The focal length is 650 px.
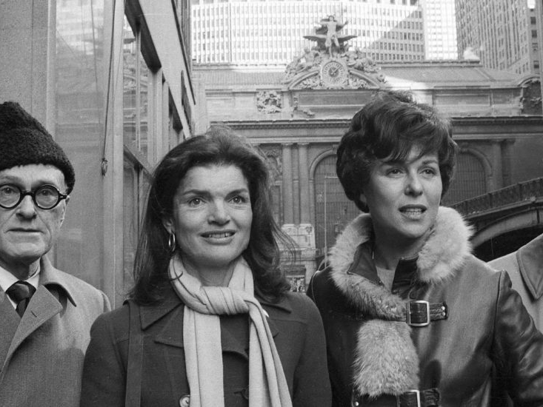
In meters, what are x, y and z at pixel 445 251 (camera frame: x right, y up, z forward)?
(0.66, -0.18, 2.48)

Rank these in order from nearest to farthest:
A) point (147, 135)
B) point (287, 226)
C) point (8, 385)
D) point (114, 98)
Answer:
point (8, 385) < point (114, 98) < point (147, 135) < point (287, 226)

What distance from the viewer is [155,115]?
926 cm

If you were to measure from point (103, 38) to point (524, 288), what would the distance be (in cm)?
348

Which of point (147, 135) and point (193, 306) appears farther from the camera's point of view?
point (147, 135)

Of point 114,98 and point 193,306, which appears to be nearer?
point 193,306

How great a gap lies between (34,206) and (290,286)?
0.94 metres

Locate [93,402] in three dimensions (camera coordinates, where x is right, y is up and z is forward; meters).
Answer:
(-0.57, -0.63, 2.06)

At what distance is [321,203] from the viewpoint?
154 feet

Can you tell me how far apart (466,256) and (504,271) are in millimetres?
160

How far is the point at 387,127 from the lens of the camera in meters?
2.57

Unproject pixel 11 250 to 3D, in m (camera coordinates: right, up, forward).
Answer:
(-0.86, -0.16, 2.14)

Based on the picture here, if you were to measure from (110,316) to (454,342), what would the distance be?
1.23 m

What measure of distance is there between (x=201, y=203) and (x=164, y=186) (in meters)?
0.17

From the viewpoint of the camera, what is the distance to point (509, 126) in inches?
1864

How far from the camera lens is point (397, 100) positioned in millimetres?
2663

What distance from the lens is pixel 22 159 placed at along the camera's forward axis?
220 cm

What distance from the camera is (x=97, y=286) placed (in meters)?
4.72

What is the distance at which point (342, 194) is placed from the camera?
49204 mm

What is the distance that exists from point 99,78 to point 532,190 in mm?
24894

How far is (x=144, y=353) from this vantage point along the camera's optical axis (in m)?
2.11

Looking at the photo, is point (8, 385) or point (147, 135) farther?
point (147, 135)

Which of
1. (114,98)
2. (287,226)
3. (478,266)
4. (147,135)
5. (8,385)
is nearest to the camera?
(8,385)
